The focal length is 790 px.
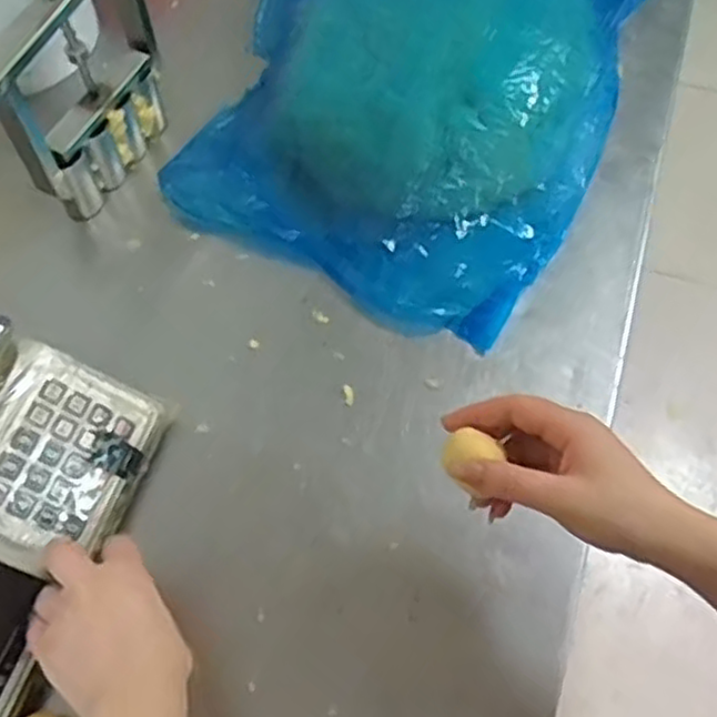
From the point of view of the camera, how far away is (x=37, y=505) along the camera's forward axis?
1.848 ft

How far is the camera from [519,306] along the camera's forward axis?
705mm

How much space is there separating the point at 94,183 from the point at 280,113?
0.187m

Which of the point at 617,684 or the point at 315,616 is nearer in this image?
the point at 315,616

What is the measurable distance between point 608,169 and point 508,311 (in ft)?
0.654

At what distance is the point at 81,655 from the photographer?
467 mm

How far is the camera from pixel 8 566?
54.3 cm

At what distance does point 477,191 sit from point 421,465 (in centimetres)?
24.7

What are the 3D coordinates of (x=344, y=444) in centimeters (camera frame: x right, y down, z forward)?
(-1.1, 6.9, 64.0)

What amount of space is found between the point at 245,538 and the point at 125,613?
0.442ft

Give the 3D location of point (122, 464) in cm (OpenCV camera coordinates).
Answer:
(-17.8, 8.0, 60.8)

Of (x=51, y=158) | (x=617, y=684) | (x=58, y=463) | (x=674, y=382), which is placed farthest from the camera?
(x=674, y=382)

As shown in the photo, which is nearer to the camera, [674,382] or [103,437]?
[103,437]

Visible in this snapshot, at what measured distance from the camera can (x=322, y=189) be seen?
0.713 m

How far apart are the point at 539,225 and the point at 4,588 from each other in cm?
50.5

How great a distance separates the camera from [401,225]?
682mm

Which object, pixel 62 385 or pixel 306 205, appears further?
pixel 306 205

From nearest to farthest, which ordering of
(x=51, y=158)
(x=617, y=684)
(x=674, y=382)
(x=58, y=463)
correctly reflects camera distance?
(x=58, y=463) < (x=51, y=158) < (x=617, y=684) < (x=674, y=382)

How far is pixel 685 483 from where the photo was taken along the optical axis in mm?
1521

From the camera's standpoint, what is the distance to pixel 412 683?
55.7cm

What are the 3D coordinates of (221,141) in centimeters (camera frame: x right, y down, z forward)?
(-13.0, -20.6, 74.1)

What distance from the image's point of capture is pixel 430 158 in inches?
26.73

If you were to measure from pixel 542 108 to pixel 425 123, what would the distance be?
113 millimetres
